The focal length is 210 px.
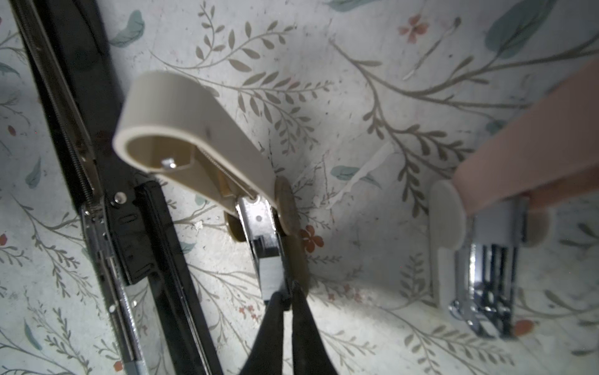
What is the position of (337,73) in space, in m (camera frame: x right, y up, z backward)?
(0.023, 0.048, -0.099)

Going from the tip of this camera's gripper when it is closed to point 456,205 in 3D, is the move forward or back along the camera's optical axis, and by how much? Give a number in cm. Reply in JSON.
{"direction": "back", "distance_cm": 2.1}

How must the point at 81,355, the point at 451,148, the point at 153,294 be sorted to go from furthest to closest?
the point at 81,355 → the point at 153,294 → the point at 451,148

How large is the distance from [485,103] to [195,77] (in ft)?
0.454

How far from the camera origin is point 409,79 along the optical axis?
9.3 centimetres

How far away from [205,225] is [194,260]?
24 mm

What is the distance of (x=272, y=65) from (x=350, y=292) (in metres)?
0.116

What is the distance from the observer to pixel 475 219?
0.075 metres

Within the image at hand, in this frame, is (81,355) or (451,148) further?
(81,355)

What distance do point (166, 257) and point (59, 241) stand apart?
0.102 meters

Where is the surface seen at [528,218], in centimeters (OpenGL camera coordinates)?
(8.1, -1.1, -7.1)

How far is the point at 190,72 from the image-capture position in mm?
115

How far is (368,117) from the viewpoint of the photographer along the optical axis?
0.099 metres

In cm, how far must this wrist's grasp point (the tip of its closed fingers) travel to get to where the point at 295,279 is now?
1.0

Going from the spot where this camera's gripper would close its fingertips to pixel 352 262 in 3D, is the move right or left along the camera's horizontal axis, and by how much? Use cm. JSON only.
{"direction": "right", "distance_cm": 3.4}

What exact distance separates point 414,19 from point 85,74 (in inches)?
6.33

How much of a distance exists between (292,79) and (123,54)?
0.337 feet

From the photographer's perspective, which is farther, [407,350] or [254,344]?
[407,350]

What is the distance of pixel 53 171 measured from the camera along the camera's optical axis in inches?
5.80

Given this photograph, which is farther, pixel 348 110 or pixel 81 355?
pixel 81 355

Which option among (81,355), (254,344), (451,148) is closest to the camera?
(254,344)

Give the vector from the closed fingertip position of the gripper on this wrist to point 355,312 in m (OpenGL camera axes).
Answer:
(0.037, -0.014, -0.017)

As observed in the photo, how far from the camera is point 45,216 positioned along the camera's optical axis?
15.5 cm

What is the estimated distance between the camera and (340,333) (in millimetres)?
115

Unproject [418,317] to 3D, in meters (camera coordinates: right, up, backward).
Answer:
(0.065, -0.063, -0.105)

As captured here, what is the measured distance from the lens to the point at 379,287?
0.352 feet

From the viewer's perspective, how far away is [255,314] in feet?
0.411
